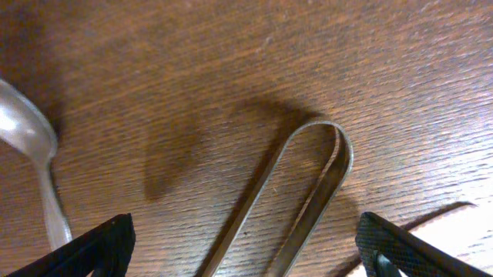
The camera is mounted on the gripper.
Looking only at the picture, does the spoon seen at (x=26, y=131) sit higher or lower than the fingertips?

The spoon seen at (x=26, y=131) is higher in the picture.

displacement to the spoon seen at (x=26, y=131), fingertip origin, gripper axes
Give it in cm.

Measured from the fingertips in the gripper frame, the spoon seen at (x=26, y=131) lies 9.7 centimetres left, 2.7 centimetres up and 2.9 centimetres forward.

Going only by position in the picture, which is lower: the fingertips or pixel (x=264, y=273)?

In the picture, pixel (x=264, y=273) appears lower than the fingertips.

